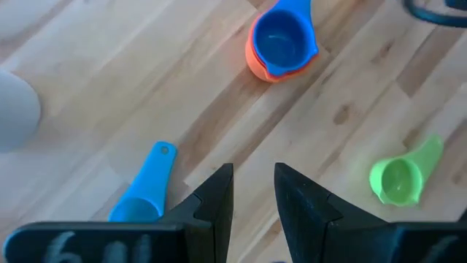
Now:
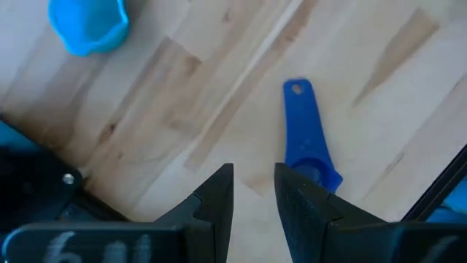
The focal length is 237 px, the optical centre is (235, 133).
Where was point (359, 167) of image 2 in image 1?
out of view
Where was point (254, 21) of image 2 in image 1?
[252, 219]
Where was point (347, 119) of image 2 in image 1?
out of view
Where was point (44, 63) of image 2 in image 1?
hidden
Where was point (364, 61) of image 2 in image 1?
hidden
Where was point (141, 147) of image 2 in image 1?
out of view
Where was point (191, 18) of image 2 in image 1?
hidden
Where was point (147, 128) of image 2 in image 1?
out of view
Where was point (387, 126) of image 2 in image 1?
out of view
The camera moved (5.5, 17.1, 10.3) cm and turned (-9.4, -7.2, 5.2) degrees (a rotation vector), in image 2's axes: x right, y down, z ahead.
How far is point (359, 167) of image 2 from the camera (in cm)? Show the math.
Match in image 1: out of view, so can't triangulate
Estimated depth ≈ 25.2 cm
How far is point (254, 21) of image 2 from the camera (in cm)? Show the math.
Match in image 1: (252, 219)
Lens distortion: small
Corrected for the turn = (252, 219) rotated by (9.4, 7.2, -5.2) degrees = (287, 175)
Disparity in y = 175 - 21 = 154 px
Pixels from centre = 175 - 133 = 42 px
Depth = (focal length × move down - pixels from centre × move ahead) / disparity = (237 × 17.1 - 42 × 10.3) / 154 = (4052.7 - 432.6) / 154 = 3620.1 / 154 = 23.5 cm
